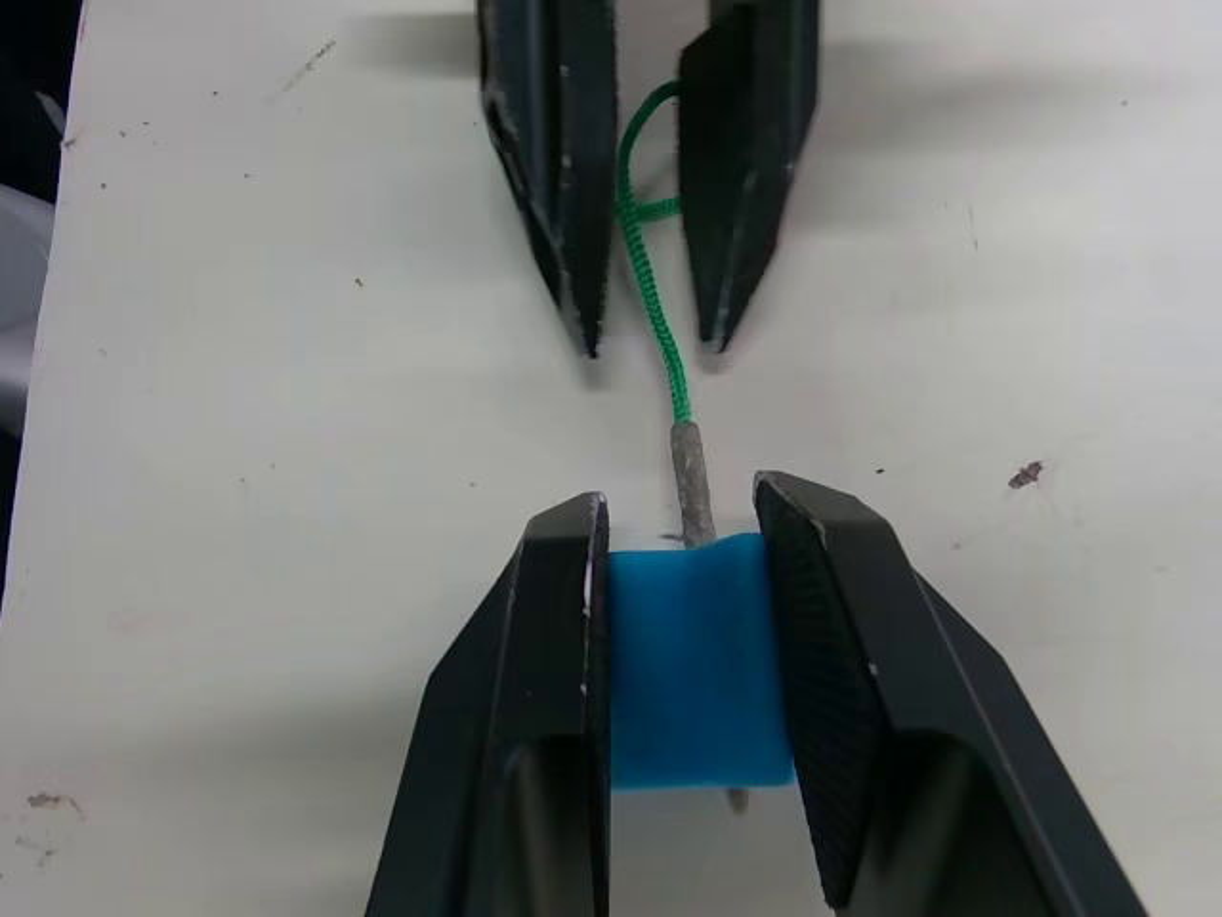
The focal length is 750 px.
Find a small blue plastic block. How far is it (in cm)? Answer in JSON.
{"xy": [697, 717], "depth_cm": 8.4}
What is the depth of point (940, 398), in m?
0.124
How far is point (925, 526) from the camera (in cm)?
11.6
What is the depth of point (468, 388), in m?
0.118
